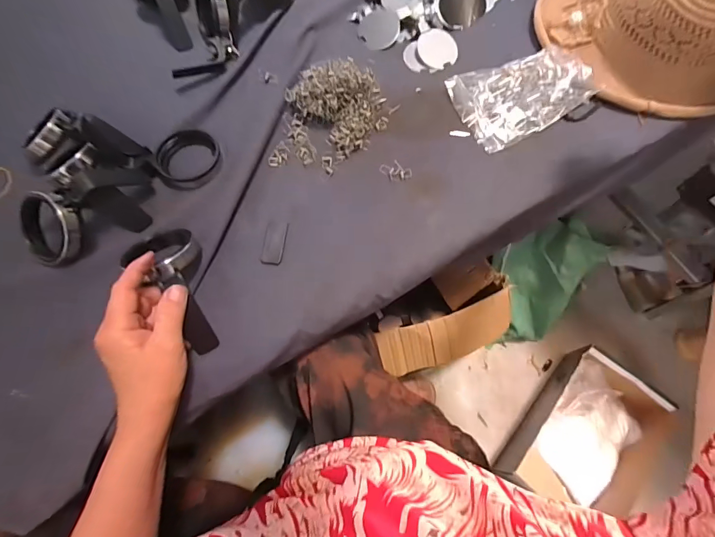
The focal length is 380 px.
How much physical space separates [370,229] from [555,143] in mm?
245

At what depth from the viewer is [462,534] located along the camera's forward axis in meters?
0.210

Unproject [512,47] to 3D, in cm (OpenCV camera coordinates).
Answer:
(21.0, -29.8, 51.5)

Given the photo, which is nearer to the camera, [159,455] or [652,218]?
[159,455]

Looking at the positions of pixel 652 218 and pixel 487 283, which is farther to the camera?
pixel 652 218

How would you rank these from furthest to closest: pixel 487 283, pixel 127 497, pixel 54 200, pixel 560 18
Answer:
1. pixel 487 283
2. pixel 560 18
3. pixel 54 200
4. pixel 127 497

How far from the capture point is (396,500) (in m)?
0.237

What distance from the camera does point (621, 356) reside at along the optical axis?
830 millimetres

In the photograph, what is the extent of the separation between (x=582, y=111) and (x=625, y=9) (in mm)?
114

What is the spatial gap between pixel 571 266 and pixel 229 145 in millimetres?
621

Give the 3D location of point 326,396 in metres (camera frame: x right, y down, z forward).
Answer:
(-0.038, 0.153, 0.456)

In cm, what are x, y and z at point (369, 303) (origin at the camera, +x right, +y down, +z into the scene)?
(1.3, 3.6, 40.2)

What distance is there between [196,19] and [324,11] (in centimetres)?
17.5

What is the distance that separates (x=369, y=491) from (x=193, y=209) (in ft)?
1.058

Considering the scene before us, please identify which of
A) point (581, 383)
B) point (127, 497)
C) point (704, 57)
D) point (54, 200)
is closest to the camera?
point (127, 497)

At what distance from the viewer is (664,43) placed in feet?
1.386

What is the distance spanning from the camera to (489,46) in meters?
0.516

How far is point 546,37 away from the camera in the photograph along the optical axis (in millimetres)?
501

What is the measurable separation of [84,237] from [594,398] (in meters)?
0.897

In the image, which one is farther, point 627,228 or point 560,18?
point 627,228

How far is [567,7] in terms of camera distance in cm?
49.6

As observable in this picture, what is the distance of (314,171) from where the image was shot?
443 millimetres

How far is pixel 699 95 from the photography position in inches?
17.32
